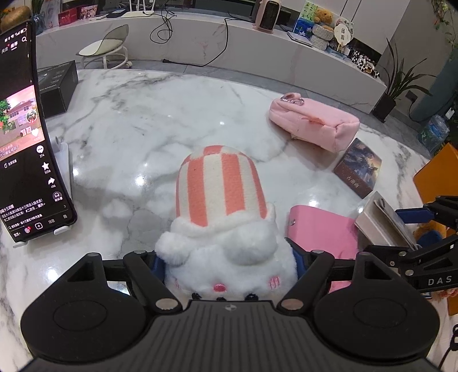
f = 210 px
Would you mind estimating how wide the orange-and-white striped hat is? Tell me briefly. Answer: To grasp the orange-and-white striped hat, the gripper must open about 4.7 centimeters.
